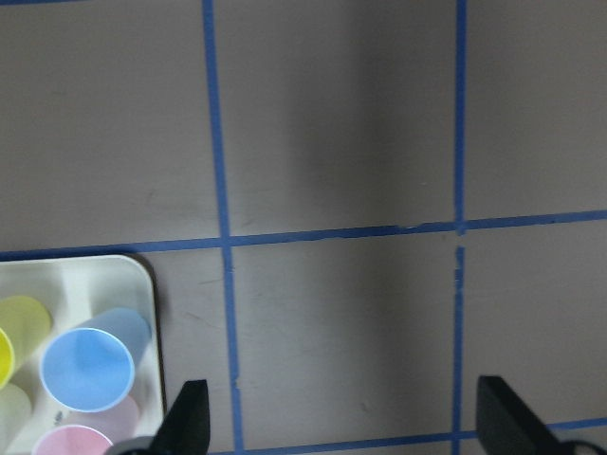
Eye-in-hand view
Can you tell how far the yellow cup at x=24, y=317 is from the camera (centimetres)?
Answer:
41.7cm
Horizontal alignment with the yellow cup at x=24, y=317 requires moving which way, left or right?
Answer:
left
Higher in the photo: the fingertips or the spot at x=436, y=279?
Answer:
the spot at x=436, y=279
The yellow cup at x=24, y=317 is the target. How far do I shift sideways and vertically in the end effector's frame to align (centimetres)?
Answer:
28.1cm left; 5.3cm down
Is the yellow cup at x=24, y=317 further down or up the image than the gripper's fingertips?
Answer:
up
